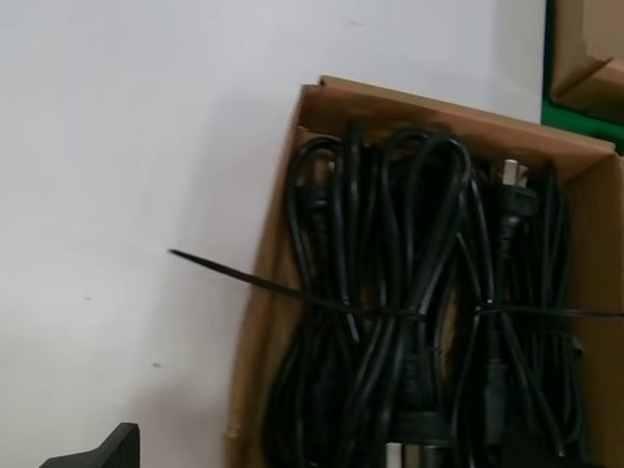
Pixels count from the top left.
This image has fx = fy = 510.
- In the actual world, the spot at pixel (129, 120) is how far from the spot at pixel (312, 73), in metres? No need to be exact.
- 0.12 meters
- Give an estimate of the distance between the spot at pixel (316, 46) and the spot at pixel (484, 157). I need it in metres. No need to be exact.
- 0.13 meters
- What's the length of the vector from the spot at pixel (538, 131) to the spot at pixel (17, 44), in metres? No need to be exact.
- 0.31 meters
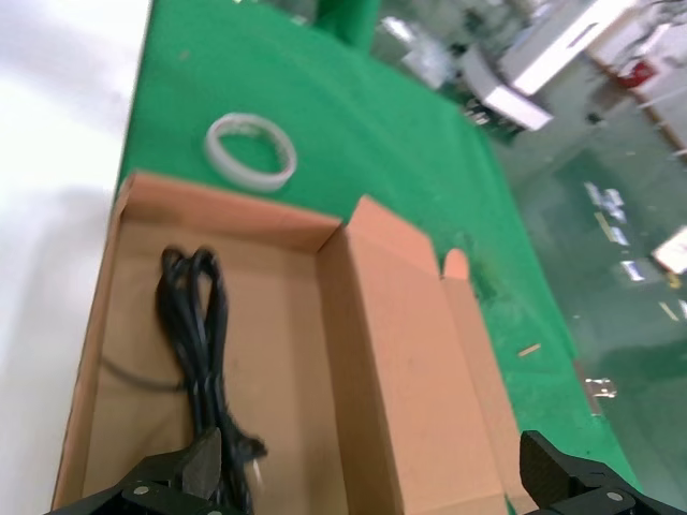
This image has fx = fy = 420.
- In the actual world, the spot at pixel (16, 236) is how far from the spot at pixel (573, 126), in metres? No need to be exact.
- 4.78 meters
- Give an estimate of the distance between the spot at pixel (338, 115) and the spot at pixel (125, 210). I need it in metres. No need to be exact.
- 0.34 meters
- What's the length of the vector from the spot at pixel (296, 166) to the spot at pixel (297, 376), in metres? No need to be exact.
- 0.23 meters
